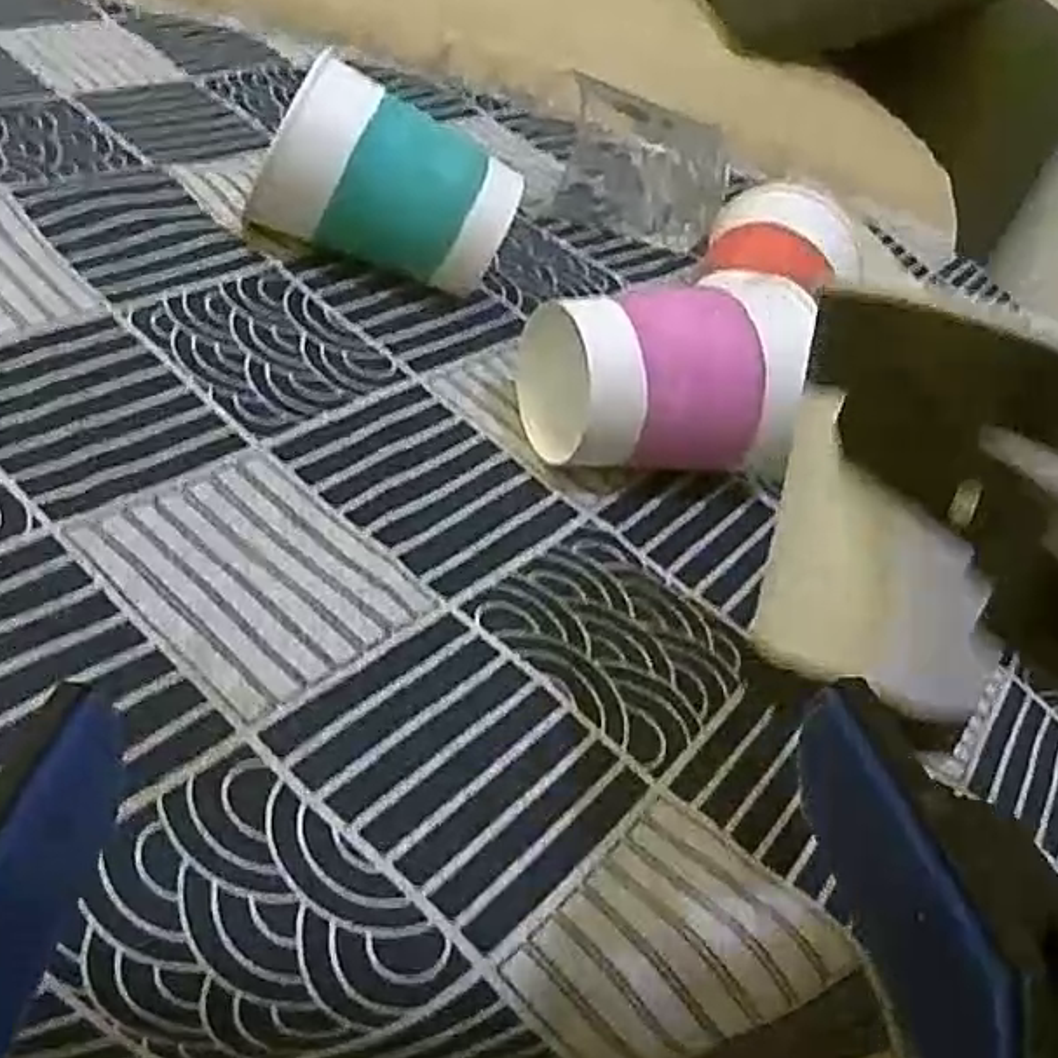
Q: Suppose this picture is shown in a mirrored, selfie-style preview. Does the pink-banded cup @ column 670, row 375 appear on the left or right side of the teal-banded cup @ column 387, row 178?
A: left
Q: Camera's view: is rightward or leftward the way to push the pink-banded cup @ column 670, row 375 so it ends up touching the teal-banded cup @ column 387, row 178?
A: leftward
